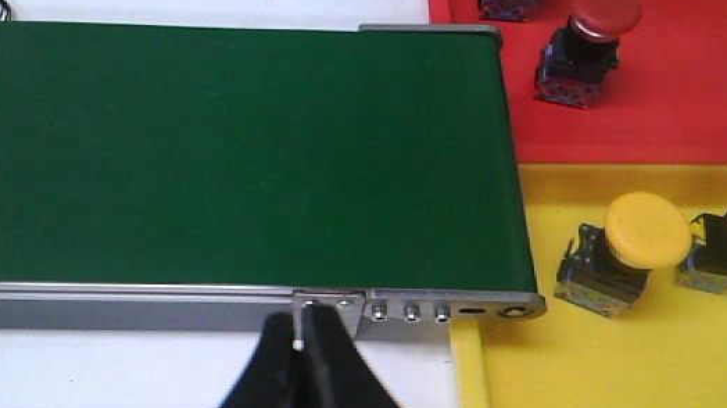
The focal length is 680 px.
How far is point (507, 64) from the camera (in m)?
0.45
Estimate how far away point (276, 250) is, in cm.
31.0
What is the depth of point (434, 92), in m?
0.35
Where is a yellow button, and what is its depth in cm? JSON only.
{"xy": [648, 231], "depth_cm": 30.8}
